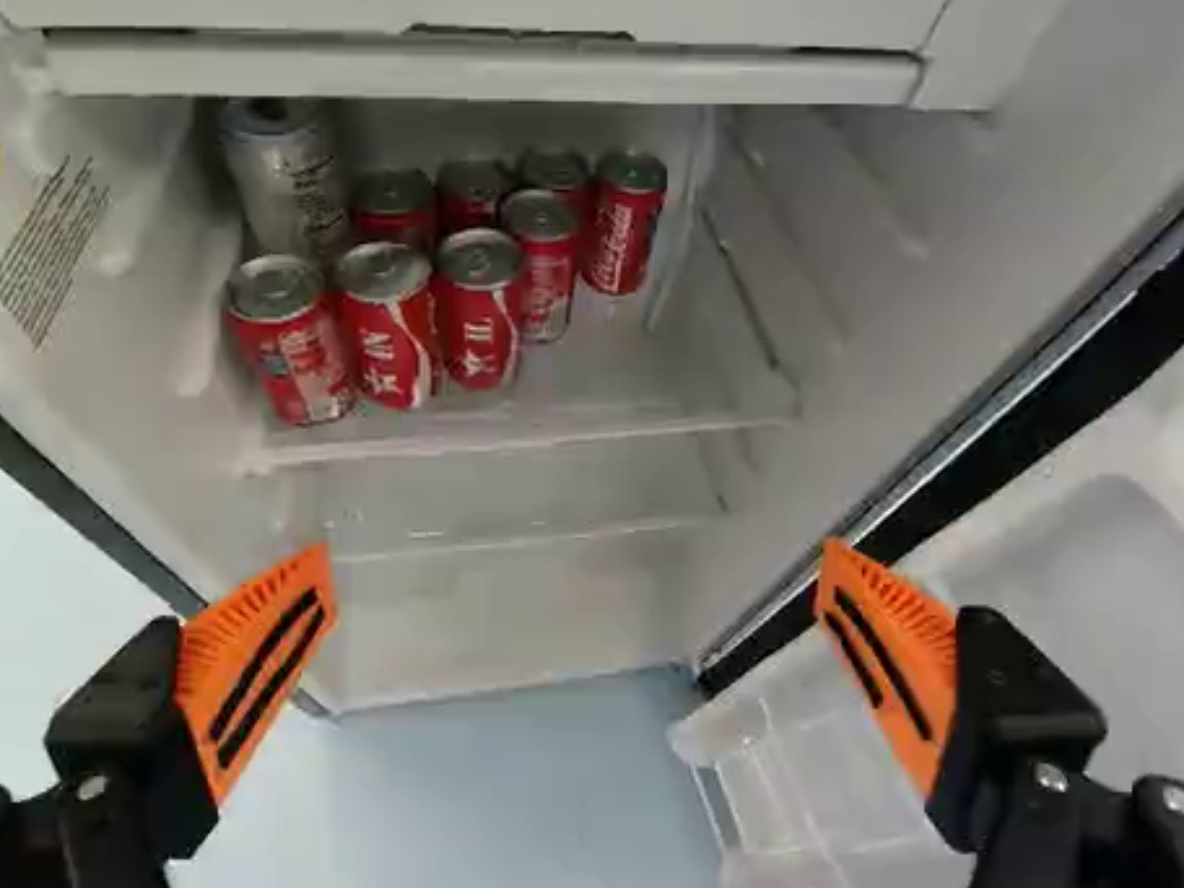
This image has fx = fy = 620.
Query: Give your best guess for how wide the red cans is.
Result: About 0.051 meters.
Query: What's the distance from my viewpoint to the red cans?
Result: About 0.369 meters.
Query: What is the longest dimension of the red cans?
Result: About 0.109 meters.
